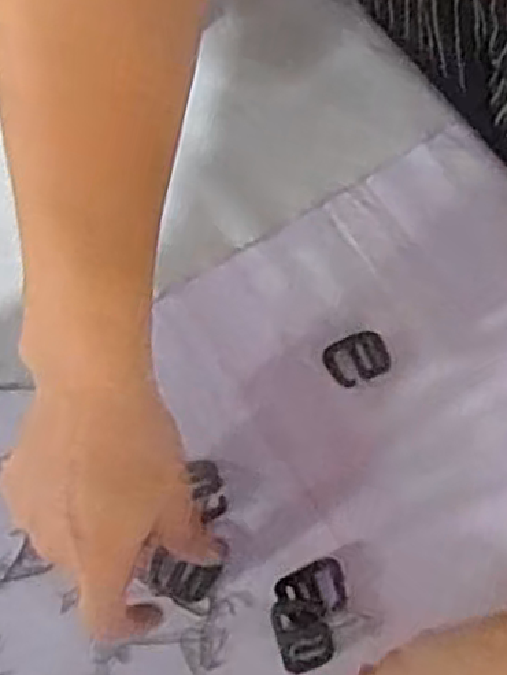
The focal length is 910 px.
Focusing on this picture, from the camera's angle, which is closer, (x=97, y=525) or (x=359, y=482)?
(x=97, y=525)

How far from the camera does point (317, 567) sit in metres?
0.442

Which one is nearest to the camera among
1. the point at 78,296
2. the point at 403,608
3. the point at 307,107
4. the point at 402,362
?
the point at 78,296

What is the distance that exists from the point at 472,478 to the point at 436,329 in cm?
8.3

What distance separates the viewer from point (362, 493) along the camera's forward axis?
0.455 meters

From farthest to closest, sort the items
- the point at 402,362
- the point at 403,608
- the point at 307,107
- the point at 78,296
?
the point at 307,107 → the point at 402,362 → the point at 403,608 → the point at 78,296

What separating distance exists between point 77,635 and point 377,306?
0.225 m

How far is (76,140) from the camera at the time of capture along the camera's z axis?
0.331 metres

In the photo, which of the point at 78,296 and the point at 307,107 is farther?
the point at 307,107

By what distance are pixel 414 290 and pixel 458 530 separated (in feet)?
0.434

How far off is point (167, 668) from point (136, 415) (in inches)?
5.47

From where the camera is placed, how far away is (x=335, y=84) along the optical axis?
550 mm

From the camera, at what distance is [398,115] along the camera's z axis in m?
0.541

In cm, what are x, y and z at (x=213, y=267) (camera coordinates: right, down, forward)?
(-2.1, -3.8, 50.9)

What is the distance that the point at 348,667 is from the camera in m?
0.418

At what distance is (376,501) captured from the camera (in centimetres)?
45.2

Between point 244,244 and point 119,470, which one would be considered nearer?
point 119,470

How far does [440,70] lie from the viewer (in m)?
0.550

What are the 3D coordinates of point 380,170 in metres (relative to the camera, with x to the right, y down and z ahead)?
(0.074, -0.097, 0.528)

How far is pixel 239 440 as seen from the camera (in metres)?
0.475

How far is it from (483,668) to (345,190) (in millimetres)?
292

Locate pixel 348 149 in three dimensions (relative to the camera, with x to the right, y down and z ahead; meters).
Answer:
(0.057, -0.110, 0.537)

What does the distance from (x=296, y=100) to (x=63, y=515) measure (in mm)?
292
